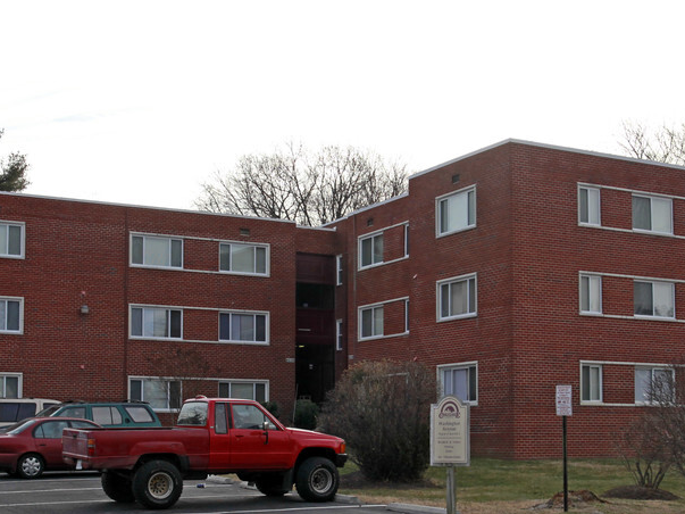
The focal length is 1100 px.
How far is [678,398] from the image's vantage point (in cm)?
1649

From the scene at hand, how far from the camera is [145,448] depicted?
1731cm

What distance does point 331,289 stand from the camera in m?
48.8

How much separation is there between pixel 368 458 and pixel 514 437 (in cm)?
1192

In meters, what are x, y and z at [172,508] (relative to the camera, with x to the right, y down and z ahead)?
(-2.75, 4.06, 17.56)

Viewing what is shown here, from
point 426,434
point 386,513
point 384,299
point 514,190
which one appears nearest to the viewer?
point 386,513

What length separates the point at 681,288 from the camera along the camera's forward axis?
123 ft

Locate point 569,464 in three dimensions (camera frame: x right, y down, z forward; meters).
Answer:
(6.39, 5.82, 30.61)

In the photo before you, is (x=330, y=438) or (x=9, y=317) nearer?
(x=330, y=438)

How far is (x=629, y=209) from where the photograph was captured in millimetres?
36682

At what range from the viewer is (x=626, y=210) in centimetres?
3659

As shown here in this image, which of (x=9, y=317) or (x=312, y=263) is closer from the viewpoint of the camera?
(x=9, y=317)

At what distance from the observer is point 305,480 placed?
18828mm

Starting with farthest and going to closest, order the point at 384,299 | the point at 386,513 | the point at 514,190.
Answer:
the point at 384,299 > the point at 514,190 > the point at 386,513

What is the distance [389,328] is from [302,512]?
23757 mm

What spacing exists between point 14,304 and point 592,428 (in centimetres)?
2071

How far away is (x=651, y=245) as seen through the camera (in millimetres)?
36947

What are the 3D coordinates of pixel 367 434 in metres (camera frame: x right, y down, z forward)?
(0.51, 3.62, 22.25)

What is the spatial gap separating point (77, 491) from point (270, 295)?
24.4 m

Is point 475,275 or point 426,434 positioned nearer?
point 426,434

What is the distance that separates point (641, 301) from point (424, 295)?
24.3ft

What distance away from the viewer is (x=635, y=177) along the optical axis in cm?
3700

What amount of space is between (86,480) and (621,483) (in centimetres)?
1163
